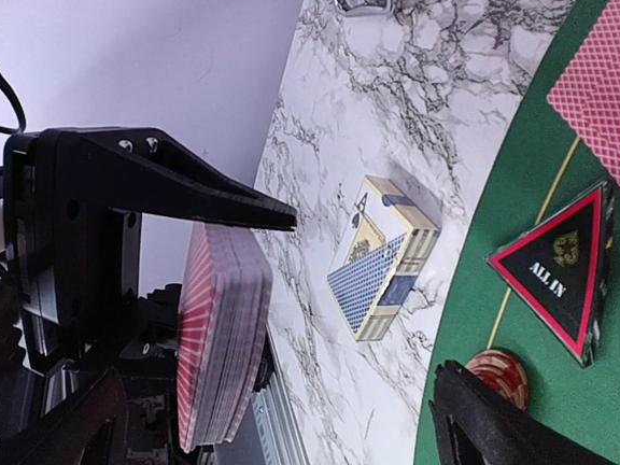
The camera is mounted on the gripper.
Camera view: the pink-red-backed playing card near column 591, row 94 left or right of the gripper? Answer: From what I can see, right.
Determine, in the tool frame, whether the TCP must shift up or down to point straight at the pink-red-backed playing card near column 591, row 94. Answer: Go up.
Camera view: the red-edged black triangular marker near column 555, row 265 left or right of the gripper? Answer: From what I can see, right.
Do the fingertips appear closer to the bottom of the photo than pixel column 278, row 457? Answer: No.
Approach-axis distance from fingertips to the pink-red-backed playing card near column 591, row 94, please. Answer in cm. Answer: Approx. 5.2 centimetres.
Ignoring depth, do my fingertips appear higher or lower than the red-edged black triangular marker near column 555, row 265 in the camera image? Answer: In the camera image, the fingertips appear lower than the red-edged black triangular marker near column 555, row 265.
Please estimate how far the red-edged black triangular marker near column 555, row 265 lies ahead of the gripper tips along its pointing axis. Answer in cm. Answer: That'd be 2.8 centimetres.
